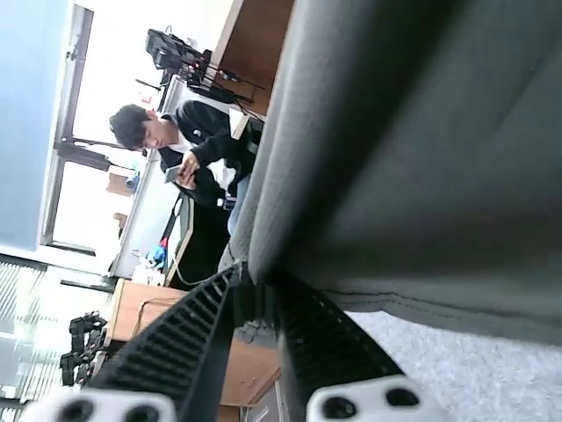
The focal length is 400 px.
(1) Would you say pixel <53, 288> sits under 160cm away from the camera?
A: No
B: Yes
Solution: A
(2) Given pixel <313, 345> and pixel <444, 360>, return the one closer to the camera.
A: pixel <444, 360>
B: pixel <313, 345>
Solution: B
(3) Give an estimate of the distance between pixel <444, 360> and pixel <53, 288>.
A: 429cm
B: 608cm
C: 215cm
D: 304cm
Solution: D
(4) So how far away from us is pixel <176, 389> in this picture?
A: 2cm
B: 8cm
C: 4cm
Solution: B
